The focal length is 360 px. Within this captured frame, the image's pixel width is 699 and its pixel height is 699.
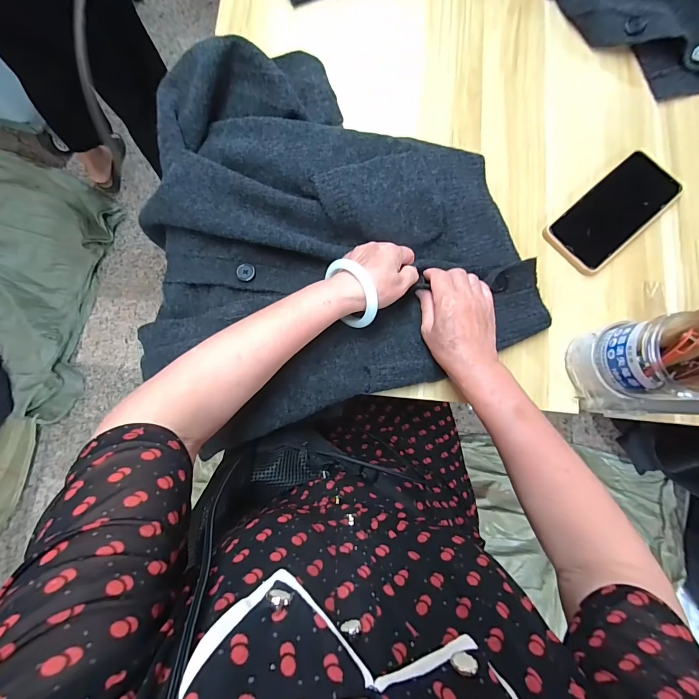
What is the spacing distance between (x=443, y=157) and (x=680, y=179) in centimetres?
29.1

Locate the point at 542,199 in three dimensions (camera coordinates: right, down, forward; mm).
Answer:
(236, -185, 440)

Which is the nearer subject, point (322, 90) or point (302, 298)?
point (302, 298)

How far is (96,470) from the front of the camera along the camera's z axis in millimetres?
217

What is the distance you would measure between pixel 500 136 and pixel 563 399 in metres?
0.33

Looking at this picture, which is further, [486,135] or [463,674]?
[486,135]

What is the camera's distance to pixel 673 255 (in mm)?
430

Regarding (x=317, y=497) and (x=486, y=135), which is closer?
(x=317, y=497)

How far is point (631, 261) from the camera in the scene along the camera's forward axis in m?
0.43

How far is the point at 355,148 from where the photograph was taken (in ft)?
1.31

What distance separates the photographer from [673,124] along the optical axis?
0.45 metres

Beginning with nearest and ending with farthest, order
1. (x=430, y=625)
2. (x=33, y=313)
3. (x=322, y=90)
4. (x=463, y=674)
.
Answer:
(x=463, y=674)
(x=430, y=625)
(x=322, y=90)
(x=33, y=313)

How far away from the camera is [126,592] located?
174 mm

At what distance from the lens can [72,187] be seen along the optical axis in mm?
1191

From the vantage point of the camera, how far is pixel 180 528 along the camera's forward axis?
0.764 ft

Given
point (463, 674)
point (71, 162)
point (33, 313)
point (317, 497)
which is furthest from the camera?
point (71, 162)

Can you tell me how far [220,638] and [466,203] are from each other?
424 millimetres

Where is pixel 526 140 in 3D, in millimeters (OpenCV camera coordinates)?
(225, -269, 453)

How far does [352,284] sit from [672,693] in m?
0.32

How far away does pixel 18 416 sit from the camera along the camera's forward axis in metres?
1.07

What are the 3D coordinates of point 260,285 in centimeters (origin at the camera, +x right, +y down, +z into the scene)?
(-10.4, -7.7, 41.4)

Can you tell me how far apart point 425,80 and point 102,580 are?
602 millimetres

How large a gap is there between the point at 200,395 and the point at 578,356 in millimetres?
378
